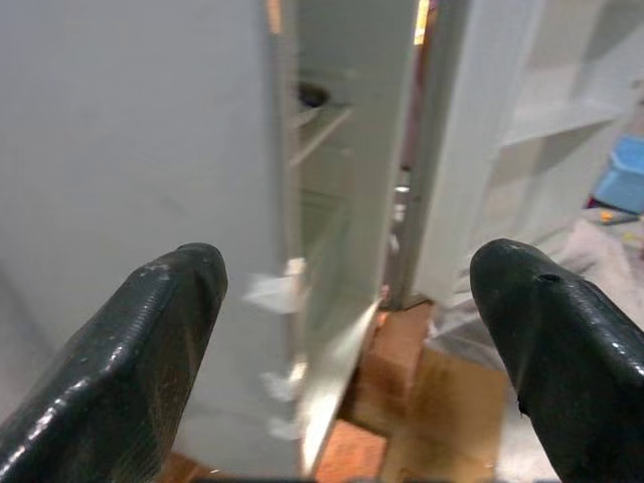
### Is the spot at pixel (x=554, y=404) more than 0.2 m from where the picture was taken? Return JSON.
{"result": false}

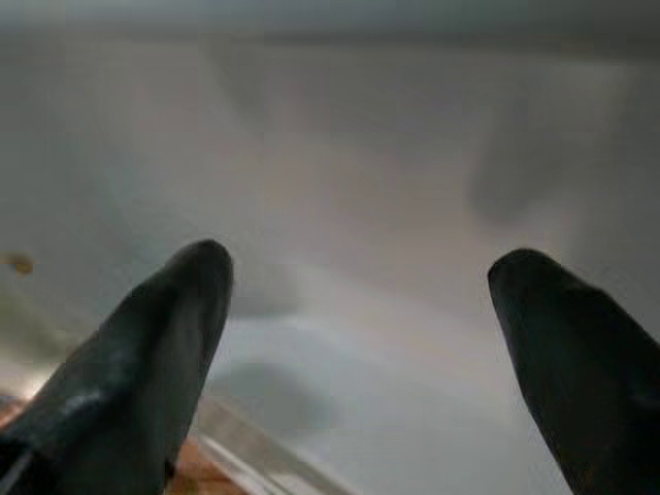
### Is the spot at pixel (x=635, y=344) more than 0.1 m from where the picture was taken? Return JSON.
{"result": false}

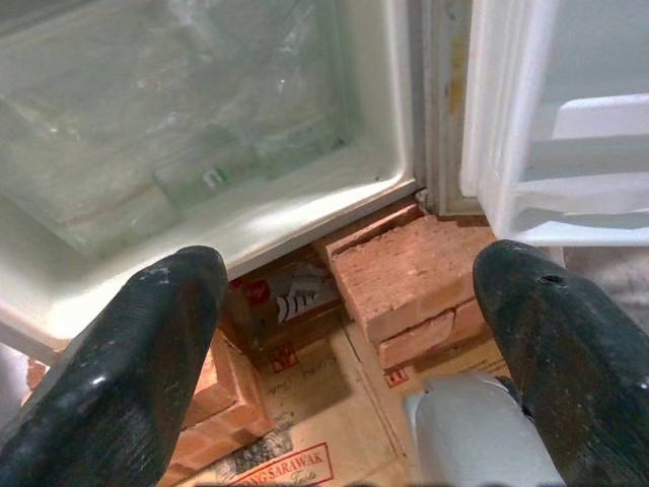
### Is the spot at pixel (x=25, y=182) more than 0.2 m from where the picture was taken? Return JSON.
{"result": true}

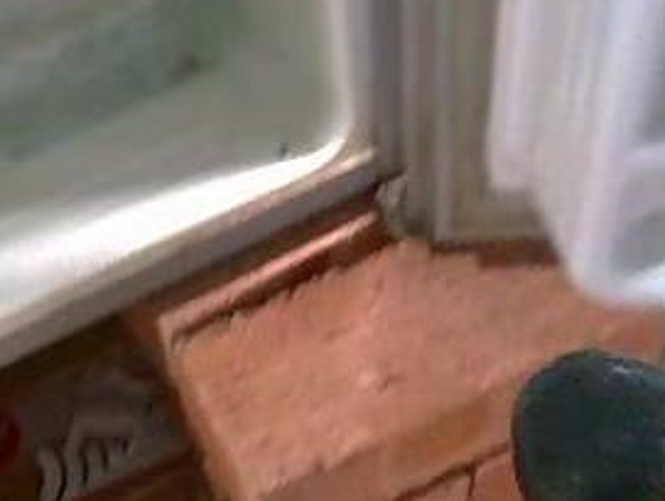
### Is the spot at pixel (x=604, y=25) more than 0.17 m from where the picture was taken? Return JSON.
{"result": true}

